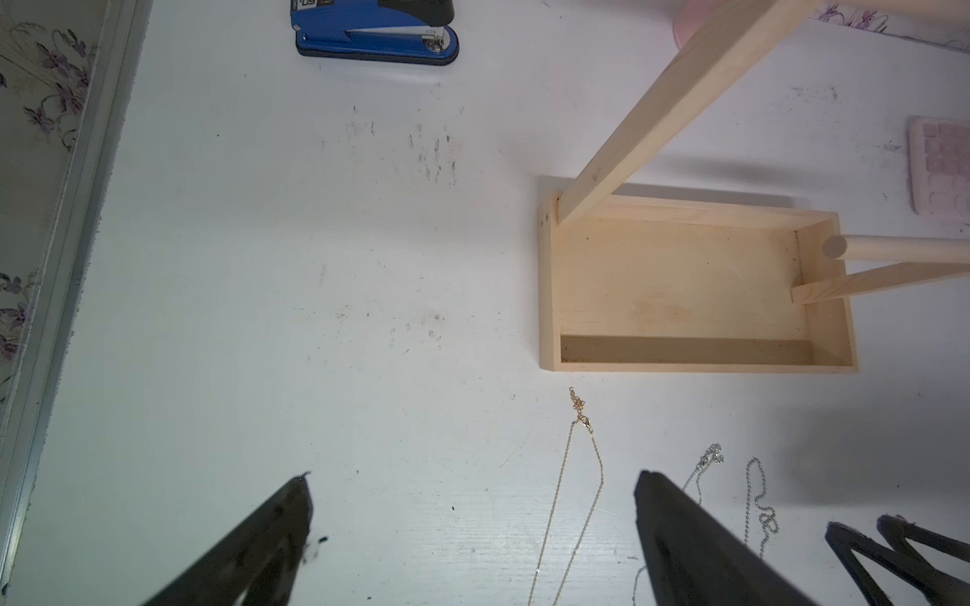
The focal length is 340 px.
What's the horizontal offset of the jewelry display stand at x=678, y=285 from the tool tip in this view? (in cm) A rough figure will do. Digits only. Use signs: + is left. -20
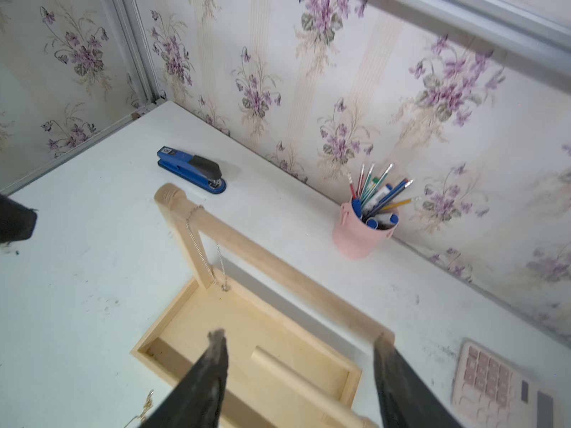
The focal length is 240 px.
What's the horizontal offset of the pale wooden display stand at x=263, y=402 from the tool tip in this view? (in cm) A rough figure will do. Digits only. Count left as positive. 5
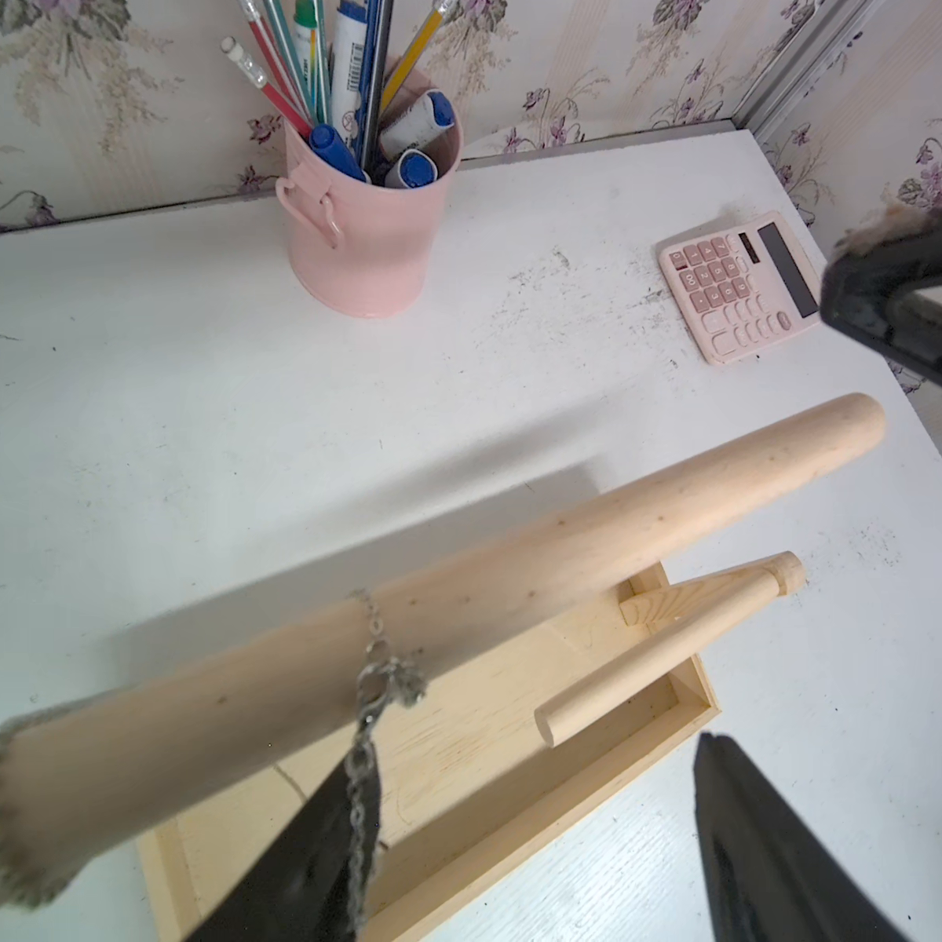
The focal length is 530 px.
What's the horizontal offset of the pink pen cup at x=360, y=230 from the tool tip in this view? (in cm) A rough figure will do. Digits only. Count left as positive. 10
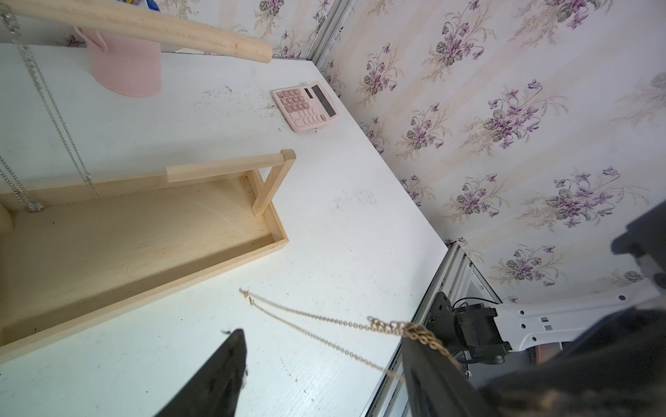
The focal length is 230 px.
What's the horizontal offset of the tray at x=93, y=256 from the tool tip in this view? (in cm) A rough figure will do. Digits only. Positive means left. 27
